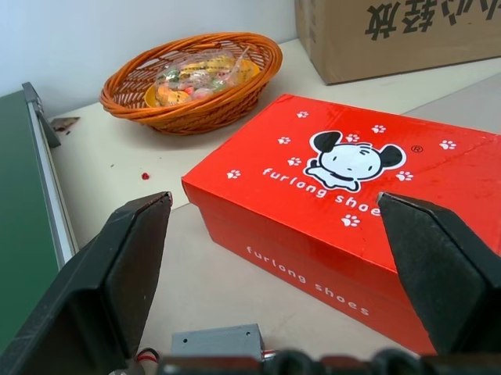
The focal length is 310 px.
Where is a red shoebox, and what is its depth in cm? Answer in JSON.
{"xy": [284, 195], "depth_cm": 21.9}
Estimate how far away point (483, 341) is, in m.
0.064
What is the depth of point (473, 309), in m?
0.063
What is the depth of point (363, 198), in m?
0.204
